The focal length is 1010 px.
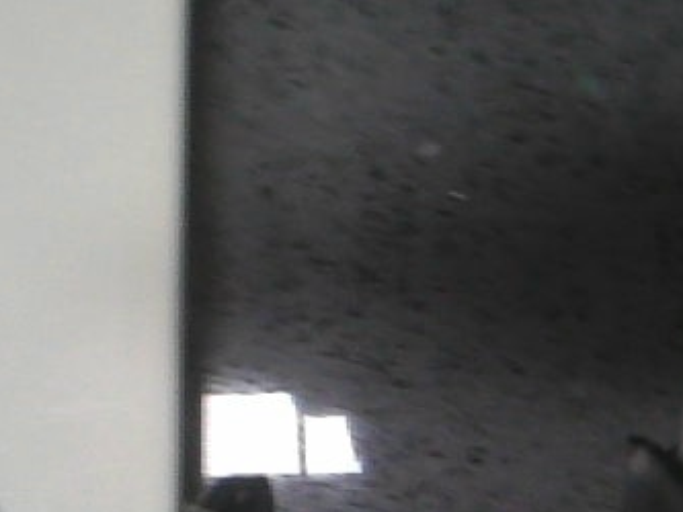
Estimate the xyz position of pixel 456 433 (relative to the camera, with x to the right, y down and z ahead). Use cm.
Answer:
(2.6, 4.0, 22.5)

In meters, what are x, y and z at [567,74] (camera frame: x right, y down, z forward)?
(0.049, -0.040, 0.219)

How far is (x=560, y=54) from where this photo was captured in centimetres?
21.9

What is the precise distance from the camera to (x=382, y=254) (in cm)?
22.4

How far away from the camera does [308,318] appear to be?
225mm

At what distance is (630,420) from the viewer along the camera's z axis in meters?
0.223

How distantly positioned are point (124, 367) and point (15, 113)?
0.059m

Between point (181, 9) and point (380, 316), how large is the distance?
0.257ft

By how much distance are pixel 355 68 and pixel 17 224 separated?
0.263 feet

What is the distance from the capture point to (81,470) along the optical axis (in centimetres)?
22.8

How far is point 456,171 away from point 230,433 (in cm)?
7.7

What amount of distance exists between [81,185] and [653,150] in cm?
12.5

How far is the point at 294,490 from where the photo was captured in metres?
0.228

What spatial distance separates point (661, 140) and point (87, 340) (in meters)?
0.133

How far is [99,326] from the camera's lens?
0.226 m

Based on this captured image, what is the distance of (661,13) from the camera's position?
0.712 ft

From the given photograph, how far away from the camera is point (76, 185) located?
0.735 feet

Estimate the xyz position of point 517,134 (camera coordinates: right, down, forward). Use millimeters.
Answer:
(39, -27, 220)
